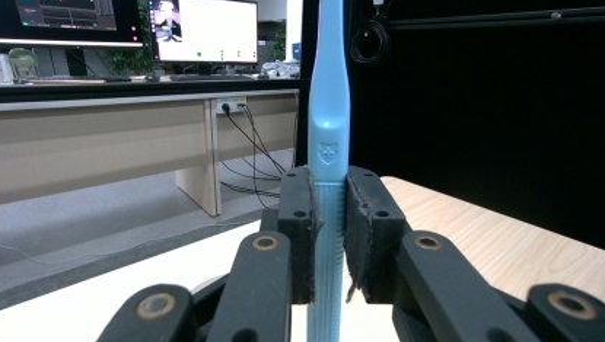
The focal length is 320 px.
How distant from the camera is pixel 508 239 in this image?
19.33 inches

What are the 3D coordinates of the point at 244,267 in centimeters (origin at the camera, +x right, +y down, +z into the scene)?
(-1.2, 1.9, 6.3)

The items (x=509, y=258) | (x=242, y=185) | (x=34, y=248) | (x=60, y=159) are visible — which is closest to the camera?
(x=509, y=258)

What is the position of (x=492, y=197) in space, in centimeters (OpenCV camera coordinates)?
(67.0, 9.3, 111.4)

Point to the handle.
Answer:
[328, 214]

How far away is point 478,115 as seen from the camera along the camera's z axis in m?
1.095

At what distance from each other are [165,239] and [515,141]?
4.831 ft

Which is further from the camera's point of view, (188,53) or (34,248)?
(188,53)

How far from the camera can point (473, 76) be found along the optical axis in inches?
42.82

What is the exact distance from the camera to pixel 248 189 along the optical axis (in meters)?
2.023

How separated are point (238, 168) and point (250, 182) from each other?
13.0cm

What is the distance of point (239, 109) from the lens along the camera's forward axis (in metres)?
1.580

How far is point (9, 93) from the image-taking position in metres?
0.733

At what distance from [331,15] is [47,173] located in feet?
4.806

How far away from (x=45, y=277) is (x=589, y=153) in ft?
6.174

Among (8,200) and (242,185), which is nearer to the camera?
(8,200)

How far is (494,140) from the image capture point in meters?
1.070

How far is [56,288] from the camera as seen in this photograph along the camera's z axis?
45.12 inches
